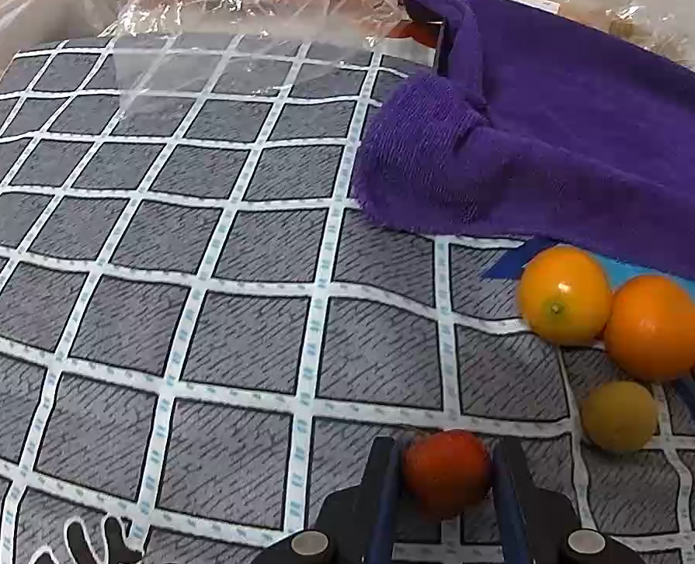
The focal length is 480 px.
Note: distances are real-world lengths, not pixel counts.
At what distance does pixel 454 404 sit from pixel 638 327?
0.222 ft

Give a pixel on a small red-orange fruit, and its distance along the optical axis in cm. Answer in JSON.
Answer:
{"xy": [446, 472], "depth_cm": 10.3}

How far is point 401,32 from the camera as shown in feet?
1.019

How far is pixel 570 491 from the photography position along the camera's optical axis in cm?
11.7

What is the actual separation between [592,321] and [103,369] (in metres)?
0.156

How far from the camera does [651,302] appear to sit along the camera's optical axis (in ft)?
0.447

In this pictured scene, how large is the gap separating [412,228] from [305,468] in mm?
95

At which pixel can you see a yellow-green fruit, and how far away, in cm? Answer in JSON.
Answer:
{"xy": [619, 415], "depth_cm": 12.0}

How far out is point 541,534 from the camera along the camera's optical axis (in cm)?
7.0

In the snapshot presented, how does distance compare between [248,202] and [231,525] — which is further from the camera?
[248,202]

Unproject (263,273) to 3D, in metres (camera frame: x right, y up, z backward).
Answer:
(-0.029, 0.003, -0.161)

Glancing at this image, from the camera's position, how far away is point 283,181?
0.191m

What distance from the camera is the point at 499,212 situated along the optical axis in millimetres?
177

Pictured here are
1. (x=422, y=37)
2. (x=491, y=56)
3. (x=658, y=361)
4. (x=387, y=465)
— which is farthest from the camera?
(x=422, y=37)

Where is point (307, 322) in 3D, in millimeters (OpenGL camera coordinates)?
(-12, -12, -149)

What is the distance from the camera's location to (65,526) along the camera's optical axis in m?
0.103

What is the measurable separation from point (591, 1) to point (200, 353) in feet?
1.380

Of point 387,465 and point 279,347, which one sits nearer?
point 387,465

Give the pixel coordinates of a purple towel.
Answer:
[609, 164]

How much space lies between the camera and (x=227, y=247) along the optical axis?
16.8 centimetres
